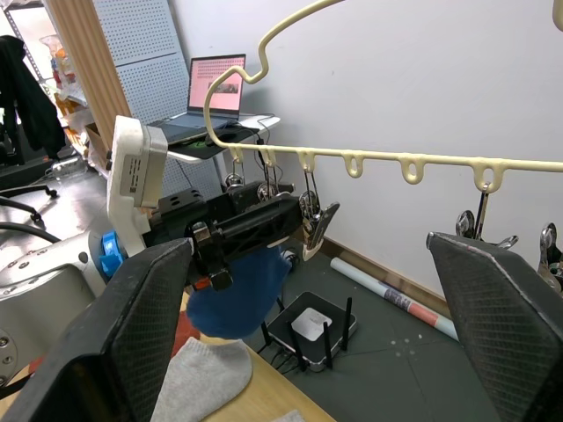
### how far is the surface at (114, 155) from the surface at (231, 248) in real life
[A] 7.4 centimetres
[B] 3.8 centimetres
A

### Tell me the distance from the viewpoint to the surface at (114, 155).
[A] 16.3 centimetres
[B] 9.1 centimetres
A

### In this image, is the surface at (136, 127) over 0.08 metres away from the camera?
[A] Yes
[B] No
A

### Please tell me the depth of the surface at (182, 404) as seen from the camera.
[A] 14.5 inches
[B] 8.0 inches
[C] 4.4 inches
A

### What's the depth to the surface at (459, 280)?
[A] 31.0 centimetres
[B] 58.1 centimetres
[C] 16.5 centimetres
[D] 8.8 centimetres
D

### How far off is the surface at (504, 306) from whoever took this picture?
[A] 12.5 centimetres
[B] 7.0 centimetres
B

